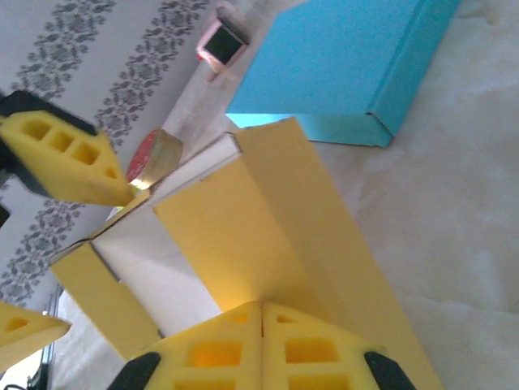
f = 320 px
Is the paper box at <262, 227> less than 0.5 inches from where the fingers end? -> No.
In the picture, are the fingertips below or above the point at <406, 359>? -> Above.
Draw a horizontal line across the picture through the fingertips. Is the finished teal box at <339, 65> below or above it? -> Above.
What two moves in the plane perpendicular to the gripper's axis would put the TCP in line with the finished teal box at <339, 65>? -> Right: 2.3 inches, up: 2.3 inches.
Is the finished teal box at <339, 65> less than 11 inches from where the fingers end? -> Yes.
